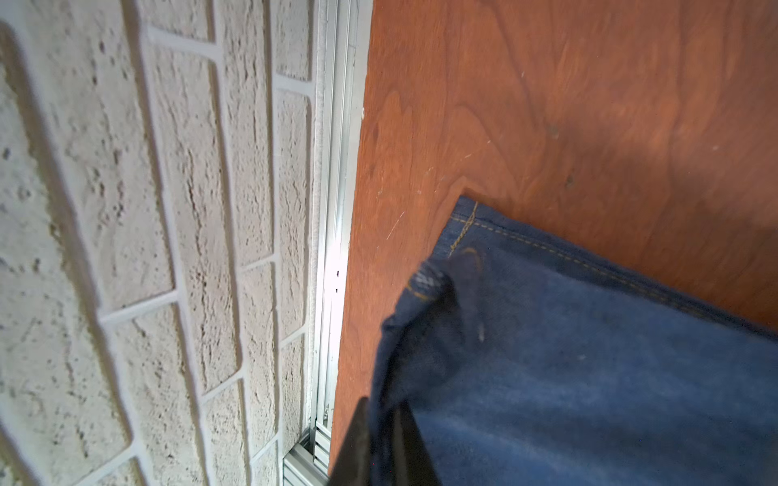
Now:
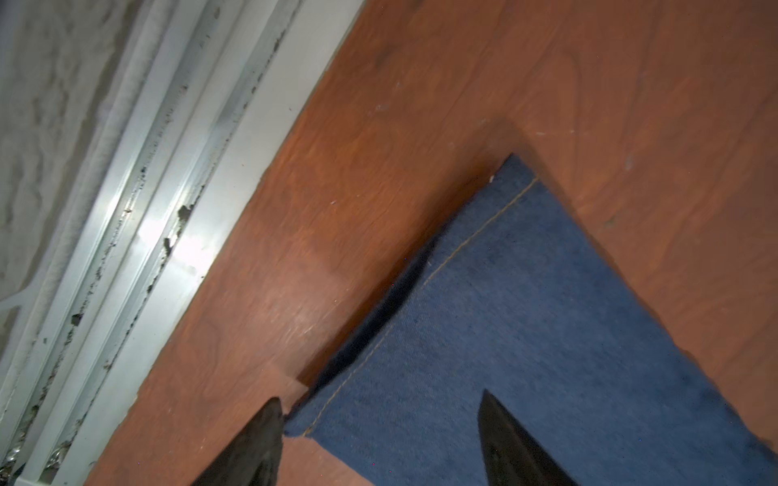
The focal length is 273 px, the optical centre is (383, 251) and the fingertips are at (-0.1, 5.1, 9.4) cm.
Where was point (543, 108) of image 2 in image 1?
[461, 141]
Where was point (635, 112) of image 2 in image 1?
[534, 99]
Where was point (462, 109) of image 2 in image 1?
[415, 170]
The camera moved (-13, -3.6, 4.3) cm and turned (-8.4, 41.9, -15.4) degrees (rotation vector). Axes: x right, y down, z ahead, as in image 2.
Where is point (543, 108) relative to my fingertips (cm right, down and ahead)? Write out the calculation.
Match in image 1: (461, 141)
Lens distortion: small
With the camera's turn undone = (461, 141) rotated by (8.4, -41.9, 15.4) degrees = (288, 85)
Shift in x = 288 - 543 = -255 px
Pixels from centre = 288 - 383 = -95 px
Depth = (focal length × move right - pixels from centre × move ahead) / shift = (273 × (-13) - (-95) × 4.3) / (-255) = (-3549 - (-408.5)) / (-255) = -3140.5 / (-255) = 12.3 cm
Right of the camera ≈ 7.3 cm
Down from the camera ≈ -6.1 cm
From the fingertips = (right, down, depth) - fingertips = (7.3, -6.1, 12.3) - (-0.1, 5.1, 9.4) = (7.4, -11.2, 2.9) cm
Between the fingers? no
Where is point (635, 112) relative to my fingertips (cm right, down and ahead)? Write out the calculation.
Match in image 1: (534, 99)
Lens distortion: small
With the camera's turn undone = (534, 99) rotated by (8.4, -41.9, 15.4) degrees = (362, 88)
Shift in x = 362 - 635 = -273 px
Pixels from centre = 362 - 383 = -21 px
Depth = (focal length × move right - pixels from centre × move ahead) / shift = (273 × (-13) - (-21) × 4.3) / (-273) = (-3549 - (-90.3)) / (-273) = -3458.7 / (-273) = 12.7 cm
Right of the camera ≈ 11.8 cm
Down from the camera ≈ -6.1 cm
From the fingertips = (right, down, depth) - fingertips = (11.8, -6.1, 12.7) - (-0.1, 5.1, 9.4) = (11.9, -11.2, 3.3) cm
Between the fingers? no
